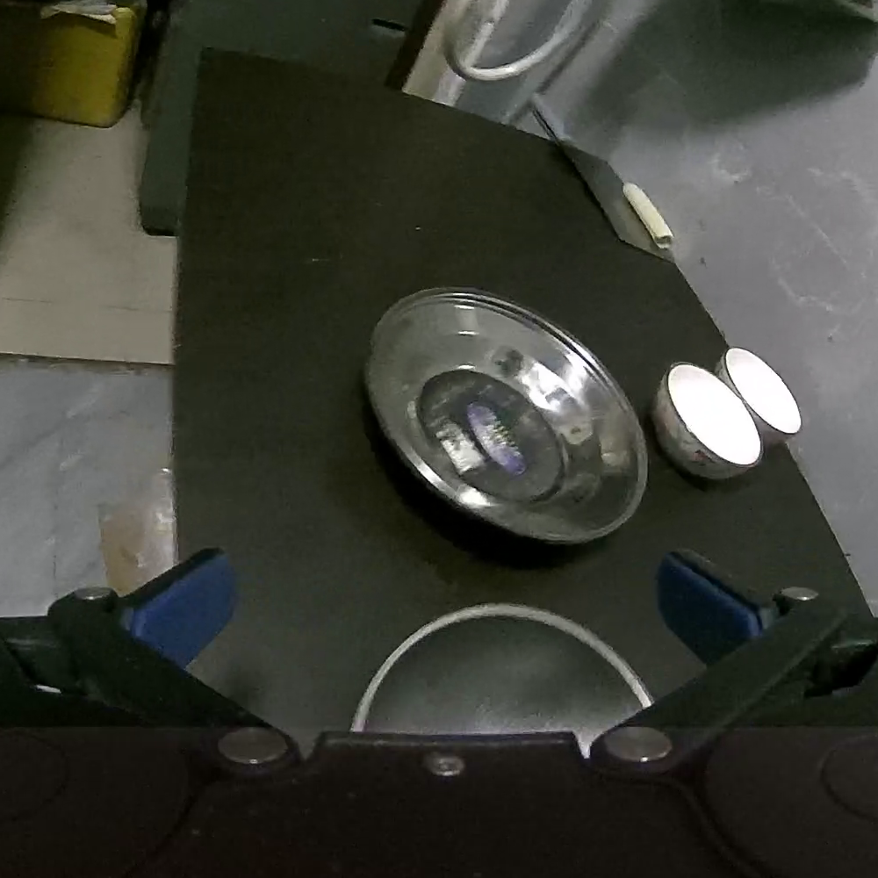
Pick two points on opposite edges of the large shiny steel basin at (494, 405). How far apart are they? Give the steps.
Physical span ≈ 16.5 cm
Edge pixels: (373, 333), (639, 498)
Span in pixels = √((639 − 373)² + (498 − 333)²) = 313 px
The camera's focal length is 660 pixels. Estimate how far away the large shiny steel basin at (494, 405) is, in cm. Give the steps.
Depth = focal length × physical span ÷ span in pixels = 660 × 16.5 ÷ 313 = 34.8 cm
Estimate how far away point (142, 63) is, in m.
1.531
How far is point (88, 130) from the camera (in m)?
1.523
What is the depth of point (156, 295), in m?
1.292
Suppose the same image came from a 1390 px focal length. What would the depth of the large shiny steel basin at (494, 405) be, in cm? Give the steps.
Depth = focal length × physical span ÷ span in pixels = 1390 × 16.5 ÷ 313 = 73.3 cm
